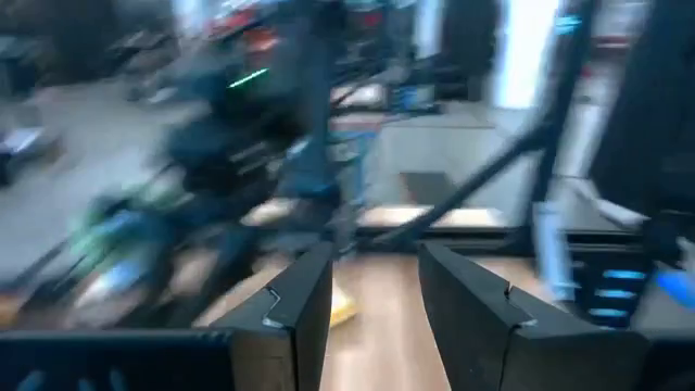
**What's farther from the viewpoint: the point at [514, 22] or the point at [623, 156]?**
The point at [514, 22].

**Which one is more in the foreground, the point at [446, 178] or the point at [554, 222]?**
The point at [554, 222].

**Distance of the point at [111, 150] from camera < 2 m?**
No.

